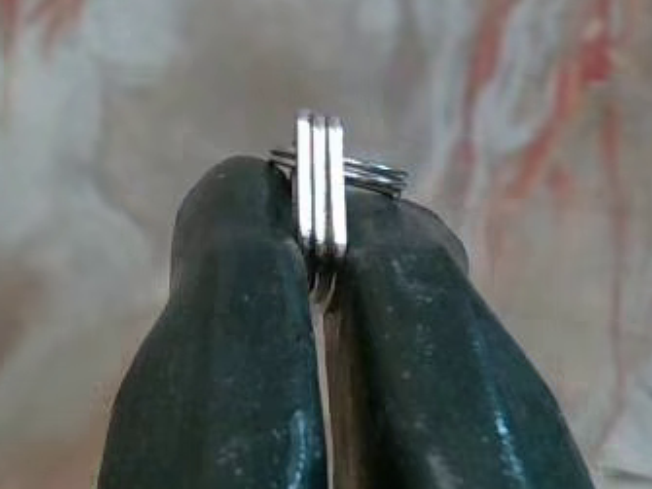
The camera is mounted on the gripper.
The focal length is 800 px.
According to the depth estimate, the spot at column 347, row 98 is 11.7 in from the camera.
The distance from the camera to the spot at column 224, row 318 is 2.5 in.
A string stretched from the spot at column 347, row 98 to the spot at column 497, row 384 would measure 9.6 in.
